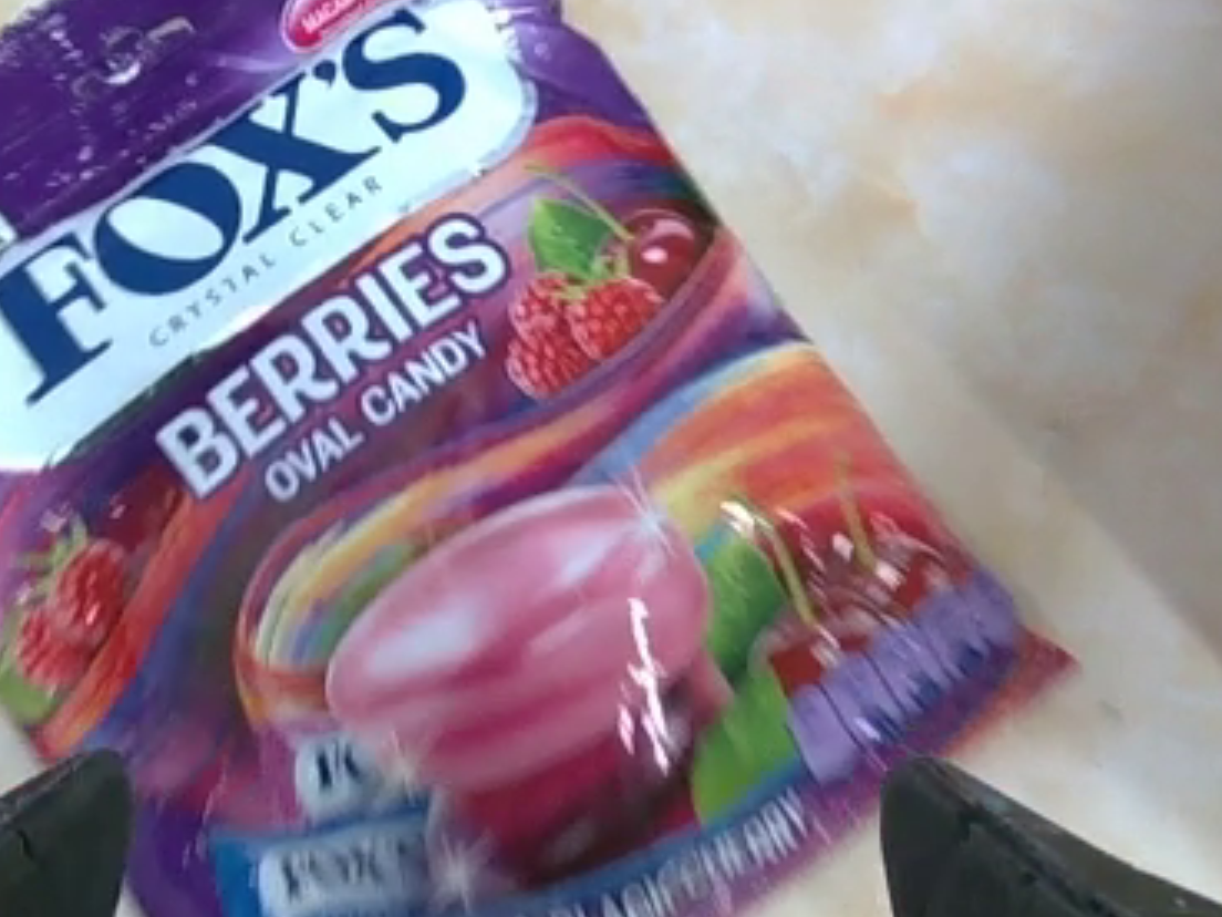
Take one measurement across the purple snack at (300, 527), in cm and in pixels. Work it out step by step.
Actual span ≈ 12.0 cm
Endpoints: (21, 726), (725, 226)
Span in the image = √((725 − 21)² + (726 − 226)²) = 863 px
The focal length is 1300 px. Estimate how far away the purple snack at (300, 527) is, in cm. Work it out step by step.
Depth = focal length × actual span / span in the image = 1300 × 12.0 / 863 = 18.1 cm
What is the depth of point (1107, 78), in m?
0.211
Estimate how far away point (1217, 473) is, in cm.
20.7
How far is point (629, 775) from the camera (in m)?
0.169
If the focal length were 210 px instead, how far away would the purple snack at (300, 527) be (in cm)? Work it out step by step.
Depth = focal length × actual span / span in the image = 210 × 12.0 / 863 = 2.9 cm
